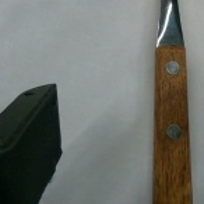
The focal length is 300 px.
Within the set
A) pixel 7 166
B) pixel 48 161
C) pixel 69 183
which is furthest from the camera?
pixel 69 183

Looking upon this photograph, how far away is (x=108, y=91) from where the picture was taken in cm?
13.8

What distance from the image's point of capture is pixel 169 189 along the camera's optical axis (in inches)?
4.63

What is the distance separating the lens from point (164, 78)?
0.127 metres

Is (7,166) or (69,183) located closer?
(7,166)

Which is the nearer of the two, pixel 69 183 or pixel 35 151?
pixel 35 151

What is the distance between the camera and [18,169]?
7.3 cm

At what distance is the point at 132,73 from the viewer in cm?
14.0

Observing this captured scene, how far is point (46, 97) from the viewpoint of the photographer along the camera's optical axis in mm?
91

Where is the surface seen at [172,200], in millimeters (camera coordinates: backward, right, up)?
(-117, 27, -38)

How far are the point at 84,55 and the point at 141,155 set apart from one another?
5.3cm

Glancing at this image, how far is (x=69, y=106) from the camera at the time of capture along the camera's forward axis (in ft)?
0.452

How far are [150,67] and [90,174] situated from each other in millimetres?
54

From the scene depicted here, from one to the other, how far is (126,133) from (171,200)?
3.3 centimetres

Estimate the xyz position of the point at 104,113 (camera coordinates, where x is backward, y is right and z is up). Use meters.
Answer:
(-0.136, 0.001, -0.005)

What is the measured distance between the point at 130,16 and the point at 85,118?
0.055 metres

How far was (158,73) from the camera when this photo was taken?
0.129m

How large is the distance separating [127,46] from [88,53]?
0.019 m

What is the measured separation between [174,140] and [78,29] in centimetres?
6.9

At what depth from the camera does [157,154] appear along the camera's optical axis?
4.78 inches

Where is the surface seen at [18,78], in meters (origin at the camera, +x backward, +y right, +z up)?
(-0.142, -0.037, 0.011)

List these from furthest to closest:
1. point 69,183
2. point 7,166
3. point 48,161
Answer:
point 69,183 > point 48,161 > point 7,166
